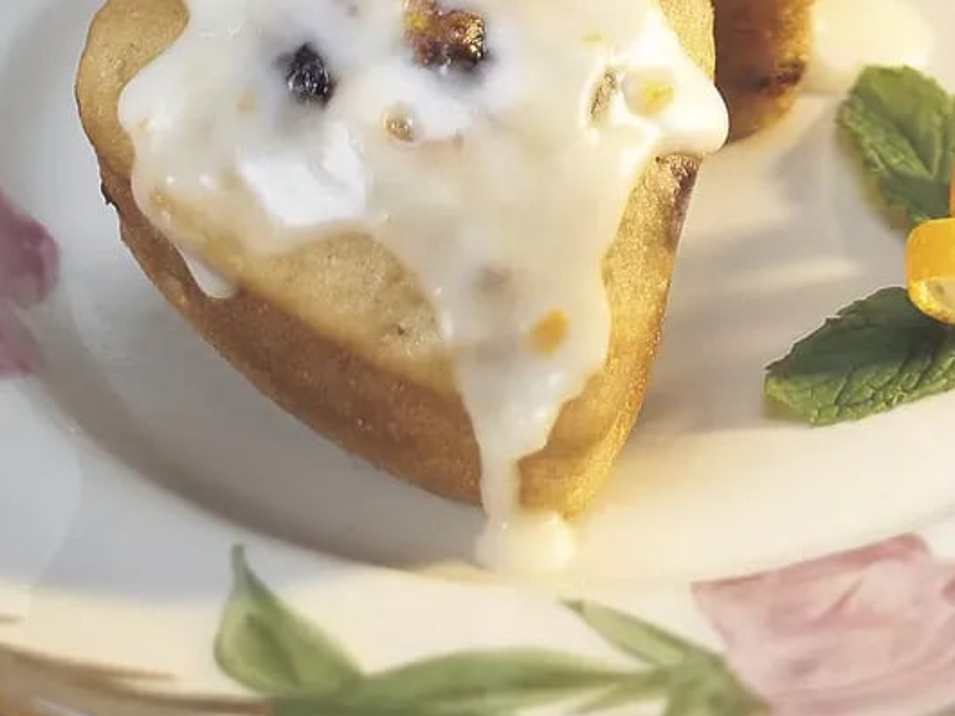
distance the mint sprig at (887, 320) to the scone at (426, 165)	61 millimetres.
measured depth of the point at (327, 6)	309 millimetres.
distance from camera to the scone at (426, 165)	299 millimetres.
camera range to the mint sprig at (887, 320)	327 millimetres.
the point at (197, 36) distance from viewpoint	314 millimetres.
direct distance the point at (327, 6)–the point at (197, 36)	15 millimetres.
